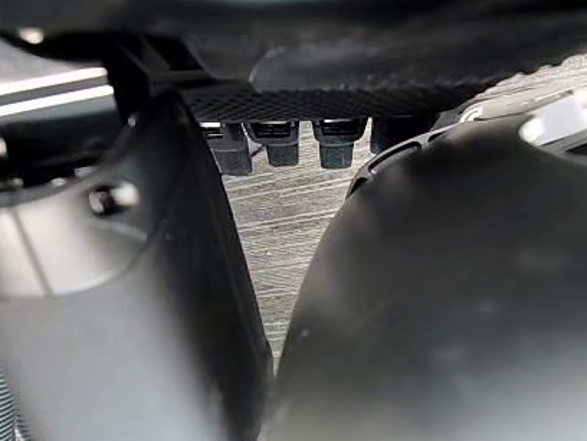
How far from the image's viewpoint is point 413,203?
0.080 m

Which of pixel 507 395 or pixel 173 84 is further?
pixel 173 84

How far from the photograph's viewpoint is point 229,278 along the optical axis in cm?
6.8

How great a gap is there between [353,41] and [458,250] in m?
0.032

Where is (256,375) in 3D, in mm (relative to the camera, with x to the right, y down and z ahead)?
(-6, 26, 71)

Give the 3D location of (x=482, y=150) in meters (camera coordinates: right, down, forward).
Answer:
(0.038, -0.014, 0.087)

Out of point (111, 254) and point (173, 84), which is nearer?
point (111, 254)

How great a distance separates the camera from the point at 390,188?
0.093 meters

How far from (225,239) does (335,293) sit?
0.020 meters

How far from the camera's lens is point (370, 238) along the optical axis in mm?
78

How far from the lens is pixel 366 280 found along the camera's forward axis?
6.9 cm

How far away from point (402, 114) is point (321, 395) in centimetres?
6.5

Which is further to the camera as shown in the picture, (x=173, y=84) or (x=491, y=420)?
(x=173, y=84)

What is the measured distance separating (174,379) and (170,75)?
0.146 ft

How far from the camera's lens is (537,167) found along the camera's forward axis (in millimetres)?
69

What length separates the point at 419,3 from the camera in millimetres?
47

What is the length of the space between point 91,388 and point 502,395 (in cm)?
4.6

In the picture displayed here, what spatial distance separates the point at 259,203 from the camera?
2.368 feet

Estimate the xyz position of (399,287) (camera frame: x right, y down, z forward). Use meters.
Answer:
(0.016, 0.010, 0.063)

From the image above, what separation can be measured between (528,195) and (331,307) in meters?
0.034

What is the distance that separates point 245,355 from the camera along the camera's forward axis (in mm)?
68
